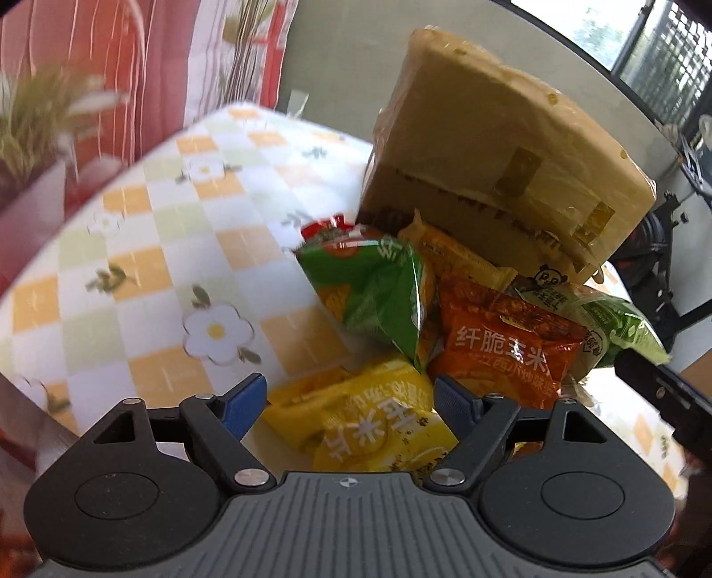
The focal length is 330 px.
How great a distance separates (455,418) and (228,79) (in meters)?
0.687

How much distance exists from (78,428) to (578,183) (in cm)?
47.0

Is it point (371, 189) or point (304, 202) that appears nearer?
point (371, 189)

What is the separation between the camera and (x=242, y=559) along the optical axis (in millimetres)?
38

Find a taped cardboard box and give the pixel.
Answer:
(503,169)

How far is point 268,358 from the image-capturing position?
0.799ft

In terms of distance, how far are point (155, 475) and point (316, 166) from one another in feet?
1.466

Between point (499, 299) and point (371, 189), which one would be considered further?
point (371, 189)

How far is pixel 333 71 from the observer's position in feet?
3.979

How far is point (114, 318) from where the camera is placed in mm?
217

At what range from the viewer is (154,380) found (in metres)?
0.202

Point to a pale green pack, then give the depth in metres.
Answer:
[619,320], 0.248 metres

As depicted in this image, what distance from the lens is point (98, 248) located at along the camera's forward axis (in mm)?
248

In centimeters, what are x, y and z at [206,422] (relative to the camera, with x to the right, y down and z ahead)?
(-3.9, 3.3, 8.0)

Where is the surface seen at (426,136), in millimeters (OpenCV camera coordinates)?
(68, -146, 265)

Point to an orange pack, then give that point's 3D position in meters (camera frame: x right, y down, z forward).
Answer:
(503, 347), at (0.112, 0.034, 0.222)

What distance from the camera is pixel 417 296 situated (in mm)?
234

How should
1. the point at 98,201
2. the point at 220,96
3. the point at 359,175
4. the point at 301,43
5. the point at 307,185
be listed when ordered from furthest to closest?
the point at 301,43, the point at 220,96, the point at 359,175, the point at 307,185, the point at 98,201

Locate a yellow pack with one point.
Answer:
(370, 427)

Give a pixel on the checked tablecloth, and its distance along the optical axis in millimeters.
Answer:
[147, 266], 256 millimeters

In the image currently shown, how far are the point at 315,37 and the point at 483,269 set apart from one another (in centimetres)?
137.0

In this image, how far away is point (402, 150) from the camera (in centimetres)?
28.0
